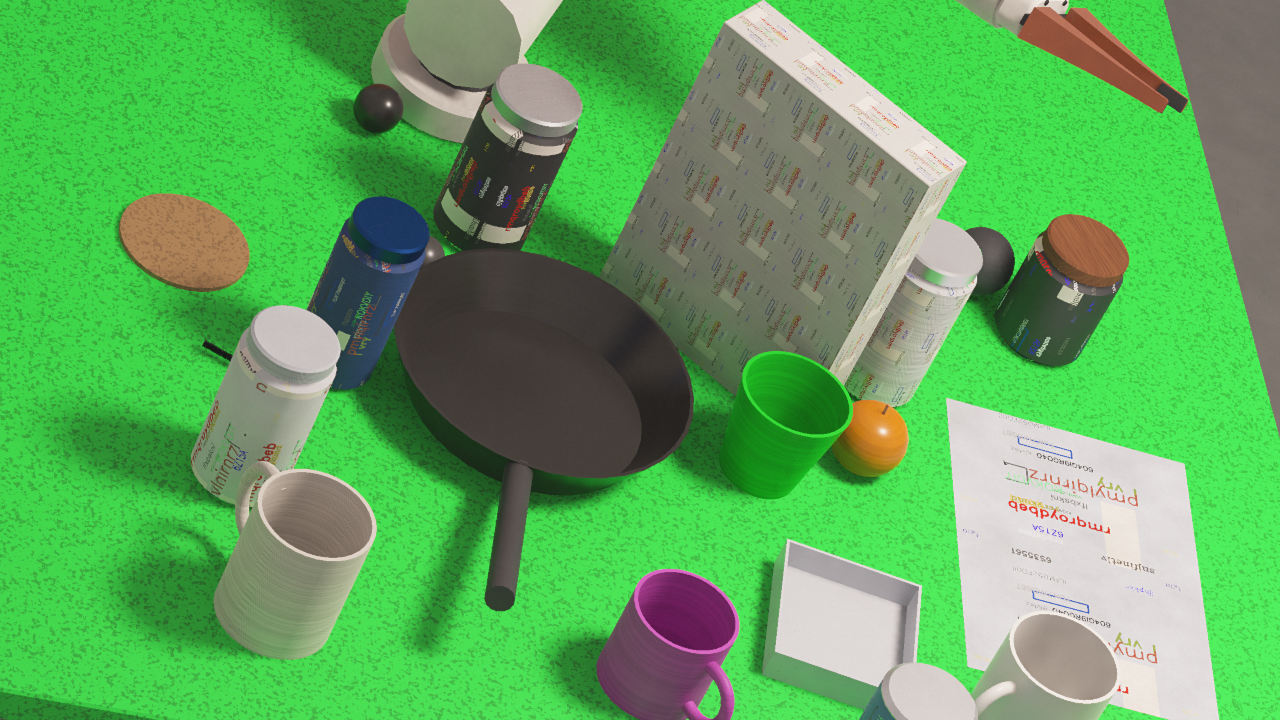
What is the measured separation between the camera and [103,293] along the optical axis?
11.029 feet

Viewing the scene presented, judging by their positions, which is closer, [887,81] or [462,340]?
[462,340]

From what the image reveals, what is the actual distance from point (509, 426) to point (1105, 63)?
531 millimetres

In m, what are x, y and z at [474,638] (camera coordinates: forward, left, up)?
(3.245, 0.118, -0.199)

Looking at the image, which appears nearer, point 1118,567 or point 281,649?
point 281,649

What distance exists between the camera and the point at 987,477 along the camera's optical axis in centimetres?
358.0

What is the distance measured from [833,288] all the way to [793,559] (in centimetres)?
20.8

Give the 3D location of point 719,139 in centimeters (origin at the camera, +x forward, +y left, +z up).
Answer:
(344.9, -6.0, 16.7)

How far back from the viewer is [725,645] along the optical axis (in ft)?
10.56

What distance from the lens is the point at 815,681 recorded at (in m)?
3.33

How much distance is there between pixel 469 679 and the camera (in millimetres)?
3213

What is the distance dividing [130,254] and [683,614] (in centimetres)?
50.3

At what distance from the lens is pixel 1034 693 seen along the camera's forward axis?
3.28 meters

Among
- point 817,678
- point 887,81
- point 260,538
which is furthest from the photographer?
point 887,81

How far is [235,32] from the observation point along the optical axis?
143.19 inches

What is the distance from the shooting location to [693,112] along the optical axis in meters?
3.45

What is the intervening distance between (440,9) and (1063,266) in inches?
21.27
